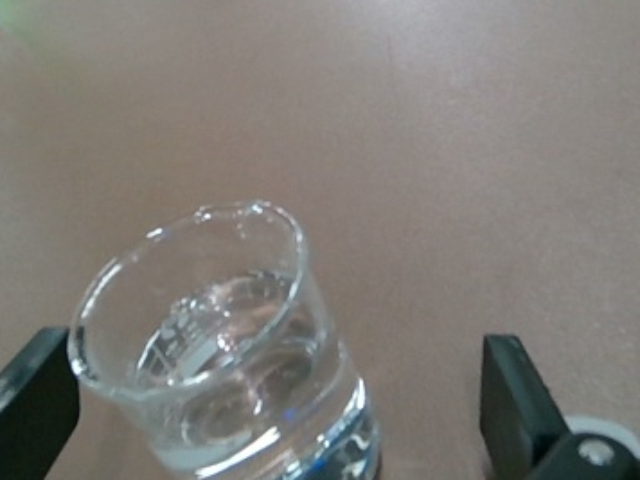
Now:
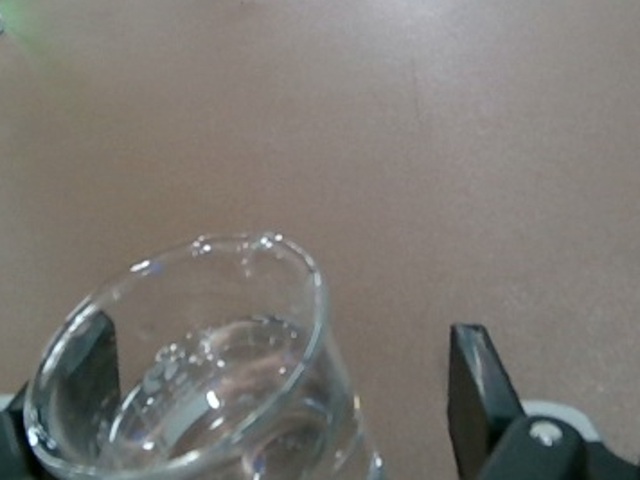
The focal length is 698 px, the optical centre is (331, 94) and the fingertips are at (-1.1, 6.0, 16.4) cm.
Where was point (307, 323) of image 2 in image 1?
[293, 273]
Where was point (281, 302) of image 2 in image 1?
[272, 258]
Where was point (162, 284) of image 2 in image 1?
[172, 248]
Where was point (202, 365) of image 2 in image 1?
[210, 315]
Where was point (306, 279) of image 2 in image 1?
[290, 236]
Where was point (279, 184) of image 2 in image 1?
[269, 158]
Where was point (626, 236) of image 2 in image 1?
[574, 188]
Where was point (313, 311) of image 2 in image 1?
[297, 262]
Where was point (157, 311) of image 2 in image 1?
[169, 272]
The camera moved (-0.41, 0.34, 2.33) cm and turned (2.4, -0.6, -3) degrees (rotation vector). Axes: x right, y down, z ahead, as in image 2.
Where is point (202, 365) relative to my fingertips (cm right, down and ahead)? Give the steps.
Same point in image 1: (210, 315)
Lens distortion: small
With the camera's turn undone = (210, 315) rotated by (-2.4, 0.6, 3) degrees = (204, 341)
Parallax in y = 341 - 365 = -24 px
Pixels from centre = 341 - 94 = 247 px
Depth = (focal length × move down - pixels from centre × move ahead) / parallax = (698 × 0.34 - 247 × 2.33) / (-24) = (237.32 - 575.51) / (-24) = -338.19 / (-24) = 14.1 cm
Right of the camera = (x - centre x) × depth / focal length = (202 - 331) × 14.1 / 698 = -2.6 cm
Down from the camera = (y - centre y) × depth / focal length = (365 - 94) × 14.1 / 698 = 5.5 cm
Offset = (right, down, depth) - fingertips = (-2.6, 5.5, 14.1) - (-1.1, 6.0, 16.4) = (-1.5, -0.5, -2.3) cm
Between the fingers? yes
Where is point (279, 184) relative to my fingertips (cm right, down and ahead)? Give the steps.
Same point in image 1: (269, 158)
Lens distortion: small
With the camera's turn undone = (269, 158) rotated by (-2.4, 0.6, 3) degrees = (272, 184)
Parallax in x = 272 - 279 = -7 px, too small to triangulate
Depth by eye ≈ 24.9 cm
Right of the camera = (x - centre x) × depth / focal length = (279 - 331) × 24.9 / 698 = -1.9 cm
Down from the camera = (y - centre y) × depth / focal length = (184 - 94) × 24.9 / 698 = 3.2 cm
Offset = (right, down, depth) - fingertips = (-1.9, 3.2, 24.9) - (-1.1, 6.0, 16.4) = (-0.8, -2.8, 8.5) cm
Between the fingers? no
